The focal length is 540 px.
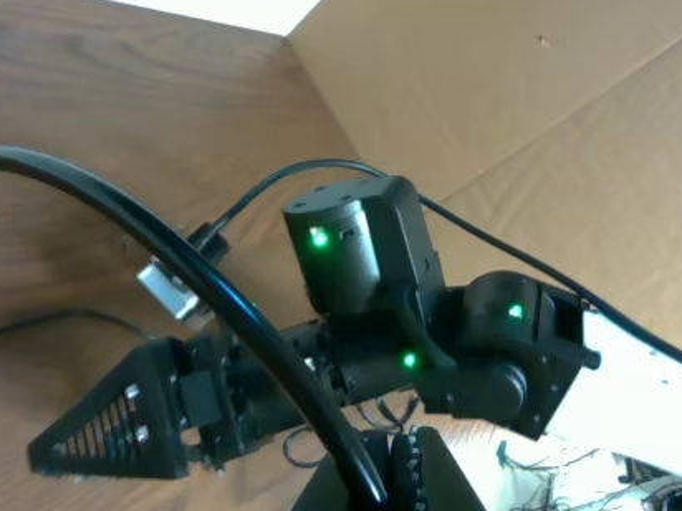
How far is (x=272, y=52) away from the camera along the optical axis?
0.934 meters

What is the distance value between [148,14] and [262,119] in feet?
0.641

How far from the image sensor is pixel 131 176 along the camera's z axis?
573mm

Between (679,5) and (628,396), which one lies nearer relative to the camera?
(628,396)

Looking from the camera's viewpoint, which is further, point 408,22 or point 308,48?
point 308,48

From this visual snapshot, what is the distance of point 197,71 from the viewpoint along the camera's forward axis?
74.9 centimetres

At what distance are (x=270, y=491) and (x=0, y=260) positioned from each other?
30.1 cm

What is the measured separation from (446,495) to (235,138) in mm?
713

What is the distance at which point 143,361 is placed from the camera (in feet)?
0.849

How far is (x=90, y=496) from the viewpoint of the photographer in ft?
1.304

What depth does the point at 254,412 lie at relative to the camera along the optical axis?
0.277 m

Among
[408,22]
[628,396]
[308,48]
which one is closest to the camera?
[628,396]

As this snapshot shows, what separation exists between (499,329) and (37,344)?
354 mm

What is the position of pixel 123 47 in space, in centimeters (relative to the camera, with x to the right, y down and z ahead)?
(-25.4, -24.5, 66.0)

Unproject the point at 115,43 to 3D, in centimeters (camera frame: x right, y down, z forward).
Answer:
(-26.1, -24.6, 65.4)

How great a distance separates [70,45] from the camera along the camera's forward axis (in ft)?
1.969

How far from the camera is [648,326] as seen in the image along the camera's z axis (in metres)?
0.798

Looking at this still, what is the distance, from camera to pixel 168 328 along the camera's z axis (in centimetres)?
51.4

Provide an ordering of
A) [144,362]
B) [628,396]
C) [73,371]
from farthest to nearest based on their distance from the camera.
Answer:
[73,371]
[144,362]
[628,396]

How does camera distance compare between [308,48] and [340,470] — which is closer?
[340,470]

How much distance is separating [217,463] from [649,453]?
0.204m

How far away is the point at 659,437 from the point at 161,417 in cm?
22.8

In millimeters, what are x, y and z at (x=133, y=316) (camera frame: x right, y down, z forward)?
(-183, 55, 495)
